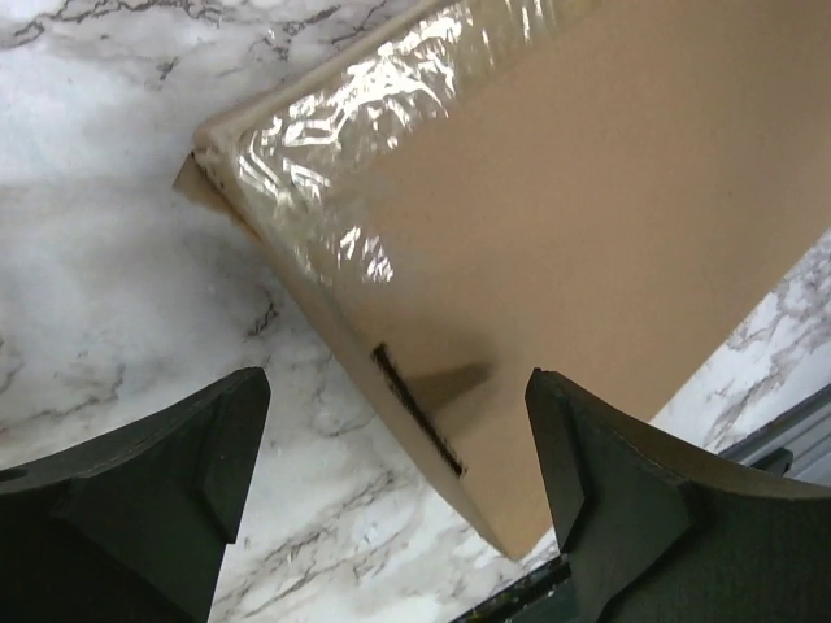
<question>lateral delta fingertips to the box near (569,187)
No need to be exact.</question>
<answer>2 inches to the right</answer>
<question>Tell me the along-axis distance from the gripper's tips to the box near (569,187). No need to be exact.</question>
<answer>about 2 inches</answer>
